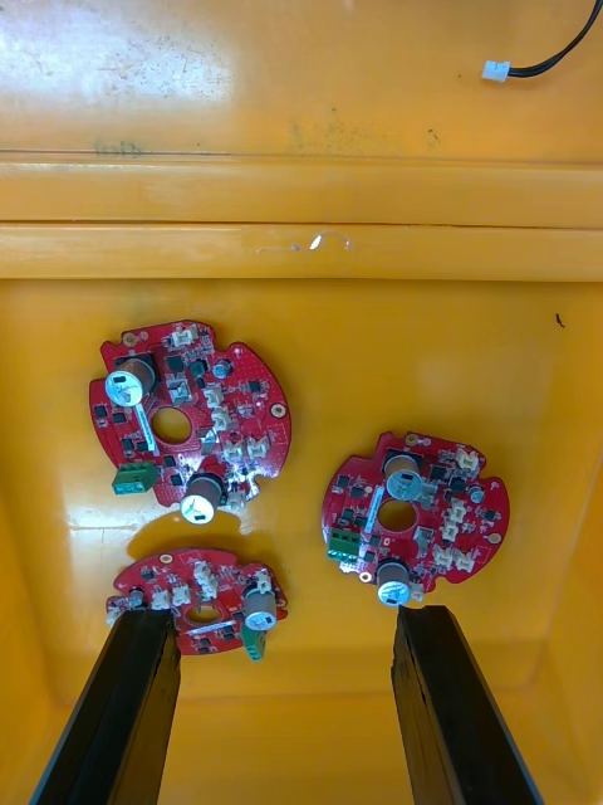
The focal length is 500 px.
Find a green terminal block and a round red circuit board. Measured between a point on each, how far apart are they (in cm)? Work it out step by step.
Green terminal block: at (128, 479), depth ≈ 22.3 cm
Round red circuit board: at (245, 423), depth ≈ 21.8 cm
Offset across the image ≈ 5.9 cm
Depth offset = 22.3 − 21.8 = 0.5 cm
Total distance = √(offset across the image² + depth offset²) = √(5.9² + 0.5²) = 5.9 cm
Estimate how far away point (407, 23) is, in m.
0.174
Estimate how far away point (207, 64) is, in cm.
17.6
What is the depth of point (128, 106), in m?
0.180
